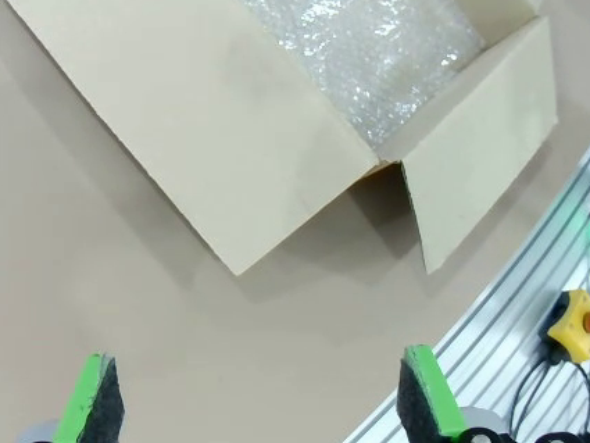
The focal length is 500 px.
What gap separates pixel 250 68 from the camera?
328 millimetres

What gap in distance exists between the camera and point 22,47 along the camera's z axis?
1.191 feet

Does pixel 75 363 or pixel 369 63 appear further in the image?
pixel 369 63

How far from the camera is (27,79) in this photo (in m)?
0.361

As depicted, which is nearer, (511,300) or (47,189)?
(47,189)

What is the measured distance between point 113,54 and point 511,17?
14.78 inches

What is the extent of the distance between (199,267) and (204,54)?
0.161m

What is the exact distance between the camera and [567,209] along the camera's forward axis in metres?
0.717

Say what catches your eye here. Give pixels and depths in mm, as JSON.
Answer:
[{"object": "open cardboard box", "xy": [183, 120], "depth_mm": 338}]

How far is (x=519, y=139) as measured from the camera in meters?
0.430

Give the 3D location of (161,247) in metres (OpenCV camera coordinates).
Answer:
(-0.103, 0.020, 0.379)

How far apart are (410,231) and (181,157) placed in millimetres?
217

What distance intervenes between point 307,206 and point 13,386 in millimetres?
261

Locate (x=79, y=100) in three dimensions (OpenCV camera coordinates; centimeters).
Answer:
(-17.2, -9.8, 37.3)

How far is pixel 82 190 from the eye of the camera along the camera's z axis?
0.366 meters

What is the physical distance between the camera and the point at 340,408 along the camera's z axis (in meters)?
0.405

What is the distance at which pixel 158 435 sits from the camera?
35.8 cm
